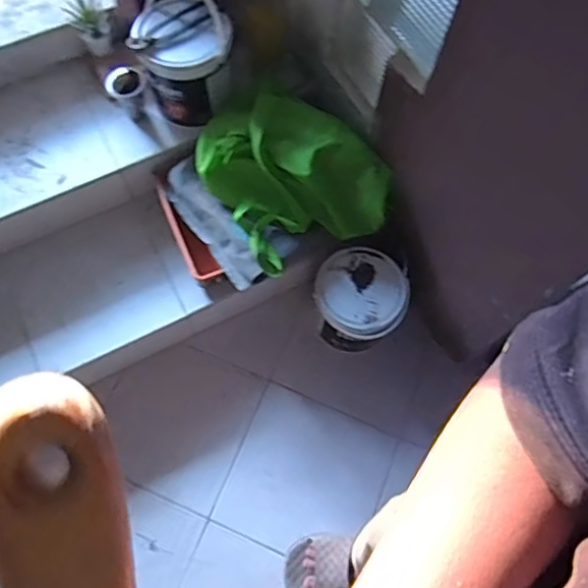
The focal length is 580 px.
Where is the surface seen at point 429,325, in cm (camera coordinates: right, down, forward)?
(30.4, 6.7, 132.5)

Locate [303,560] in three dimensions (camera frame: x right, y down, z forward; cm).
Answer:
(1.8, 52.0, 119.3)

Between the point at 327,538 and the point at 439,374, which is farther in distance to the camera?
the point at 439,374

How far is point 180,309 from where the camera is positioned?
123.2 centimetres

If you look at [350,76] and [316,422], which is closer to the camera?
[350,76]

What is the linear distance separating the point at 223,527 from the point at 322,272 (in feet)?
1.849

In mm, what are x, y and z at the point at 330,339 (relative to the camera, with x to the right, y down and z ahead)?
(82, 101, 1354)

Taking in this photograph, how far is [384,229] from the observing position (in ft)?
3.953

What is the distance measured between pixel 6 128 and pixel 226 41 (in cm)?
56.4

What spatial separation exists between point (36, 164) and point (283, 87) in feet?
1.829

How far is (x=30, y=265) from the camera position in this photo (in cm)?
124.1

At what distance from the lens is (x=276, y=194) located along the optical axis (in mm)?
1144

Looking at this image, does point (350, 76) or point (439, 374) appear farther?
point (439, 374)

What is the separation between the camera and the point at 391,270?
4.042 feet

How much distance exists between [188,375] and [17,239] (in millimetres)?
479

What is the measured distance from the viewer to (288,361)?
1.339 m

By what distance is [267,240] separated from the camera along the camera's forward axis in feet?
3.746

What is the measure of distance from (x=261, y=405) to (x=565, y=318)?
1079 mm

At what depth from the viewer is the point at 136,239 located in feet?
4.229

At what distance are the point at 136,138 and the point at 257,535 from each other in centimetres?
86.9

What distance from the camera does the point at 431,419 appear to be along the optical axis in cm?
130.5
